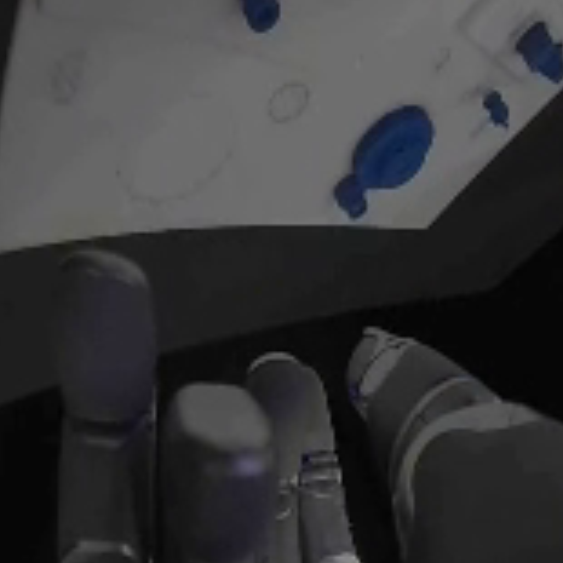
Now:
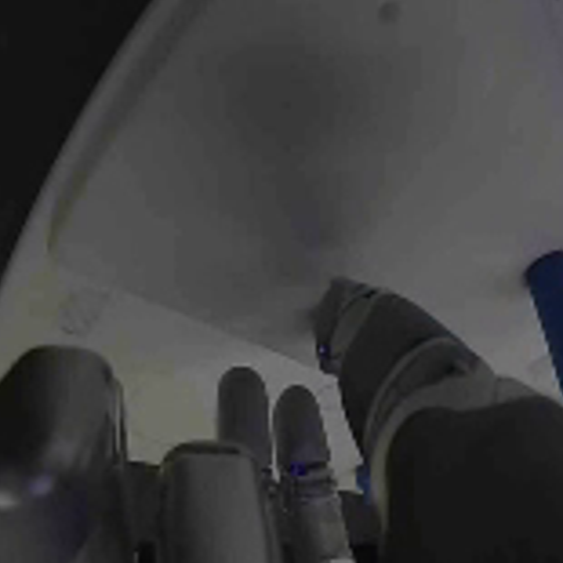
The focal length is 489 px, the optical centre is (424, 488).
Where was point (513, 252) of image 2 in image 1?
out of view
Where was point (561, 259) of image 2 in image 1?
out of view
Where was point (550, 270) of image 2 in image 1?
out of view
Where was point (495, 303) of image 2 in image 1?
out of view
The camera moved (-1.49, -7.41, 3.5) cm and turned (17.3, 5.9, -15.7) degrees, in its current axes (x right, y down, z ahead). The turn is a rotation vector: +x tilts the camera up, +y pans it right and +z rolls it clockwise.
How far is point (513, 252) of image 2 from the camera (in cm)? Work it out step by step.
Match in image 1: out of view, so can't triangulate
Estimated depth ~ 14.1 cm
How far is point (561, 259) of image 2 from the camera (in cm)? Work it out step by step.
Match in image 1: out of view, so can't triangulate
Estimated depth ~ 14.6 cm
